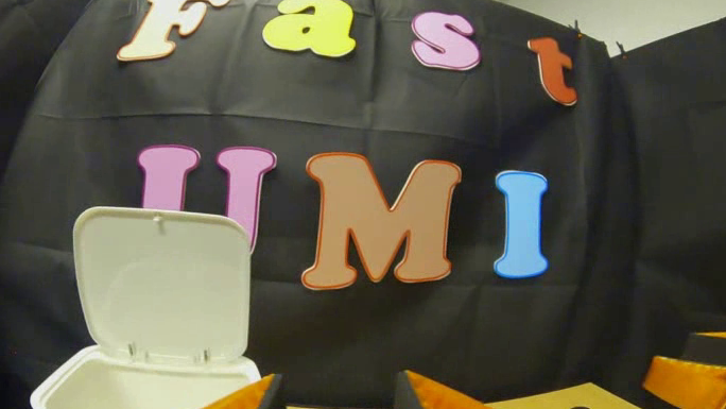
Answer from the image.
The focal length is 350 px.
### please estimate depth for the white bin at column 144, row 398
25.8cm

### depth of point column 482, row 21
77.5cm

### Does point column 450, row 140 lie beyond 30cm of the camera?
Yes

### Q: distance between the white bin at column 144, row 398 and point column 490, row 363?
74.5cm

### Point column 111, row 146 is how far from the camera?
59.6cm

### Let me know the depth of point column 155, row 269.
28.4cm

